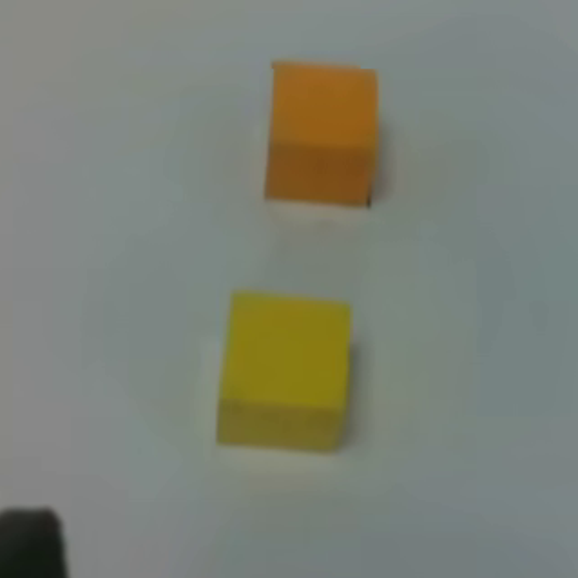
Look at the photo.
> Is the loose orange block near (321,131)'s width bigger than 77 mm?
No.
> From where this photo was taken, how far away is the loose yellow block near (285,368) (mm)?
It's roughly 359 mm from the lens.
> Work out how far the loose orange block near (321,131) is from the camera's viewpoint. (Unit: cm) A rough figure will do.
Depth: 41 cm.
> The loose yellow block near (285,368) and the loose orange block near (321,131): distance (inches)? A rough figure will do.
They're about 4 in apart.
